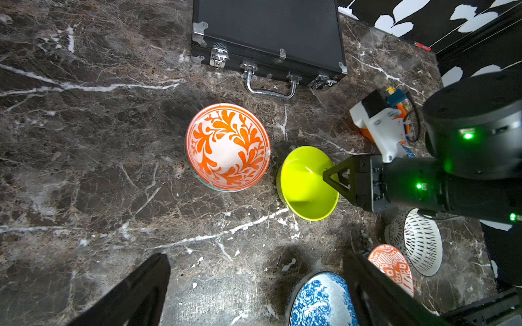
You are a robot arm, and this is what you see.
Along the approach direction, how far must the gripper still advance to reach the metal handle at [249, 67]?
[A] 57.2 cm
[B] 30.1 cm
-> B
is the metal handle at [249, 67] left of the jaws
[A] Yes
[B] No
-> A
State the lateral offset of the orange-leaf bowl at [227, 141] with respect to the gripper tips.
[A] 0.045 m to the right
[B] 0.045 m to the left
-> B
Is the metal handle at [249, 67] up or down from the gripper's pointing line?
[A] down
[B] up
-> B
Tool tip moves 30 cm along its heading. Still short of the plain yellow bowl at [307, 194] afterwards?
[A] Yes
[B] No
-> B
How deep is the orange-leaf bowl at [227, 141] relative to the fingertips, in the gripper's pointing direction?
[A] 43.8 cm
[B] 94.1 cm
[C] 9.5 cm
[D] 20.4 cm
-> D
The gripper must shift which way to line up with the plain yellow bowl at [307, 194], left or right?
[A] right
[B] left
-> A
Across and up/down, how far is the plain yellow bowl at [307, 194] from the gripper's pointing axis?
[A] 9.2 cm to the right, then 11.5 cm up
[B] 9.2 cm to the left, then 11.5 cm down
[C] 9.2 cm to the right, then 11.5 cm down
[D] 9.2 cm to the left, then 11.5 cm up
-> C
